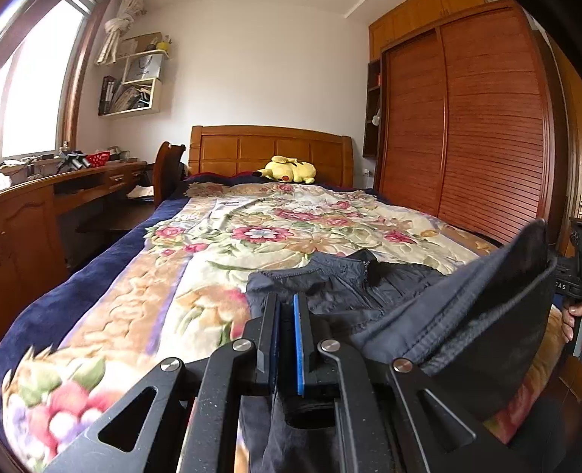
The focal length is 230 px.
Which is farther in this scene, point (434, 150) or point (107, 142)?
point (107, 142)

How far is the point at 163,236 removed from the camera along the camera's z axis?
0.66 m

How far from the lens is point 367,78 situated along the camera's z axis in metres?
1.86

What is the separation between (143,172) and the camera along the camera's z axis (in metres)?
1.57

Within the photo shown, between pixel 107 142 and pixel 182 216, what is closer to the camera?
pixel 182 216

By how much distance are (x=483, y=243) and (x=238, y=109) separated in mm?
1929

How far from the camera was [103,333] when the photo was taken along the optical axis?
246 mm

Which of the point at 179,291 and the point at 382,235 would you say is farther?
the point at 382,235

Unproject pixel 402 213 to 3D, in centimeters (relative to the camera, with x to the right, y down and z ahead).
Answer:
(56.5, -11.7, 109.2)

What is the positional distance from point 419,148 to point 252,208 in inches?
45.87

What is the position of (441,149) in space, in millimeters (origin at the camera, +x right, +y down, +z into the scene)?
(910, -530, 1126)

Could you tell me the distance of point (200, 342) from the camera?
285 millimetres

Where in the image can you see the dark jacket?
(354, 288)

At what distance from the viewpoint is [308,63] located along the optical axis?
1.71m

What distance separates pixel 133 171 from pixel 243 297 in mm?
1611

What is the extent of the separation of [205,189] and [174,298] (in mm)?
1164

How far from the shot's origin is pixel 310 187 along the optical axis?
167.0cm

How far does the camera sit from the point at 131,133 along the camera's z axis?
1.55 meters
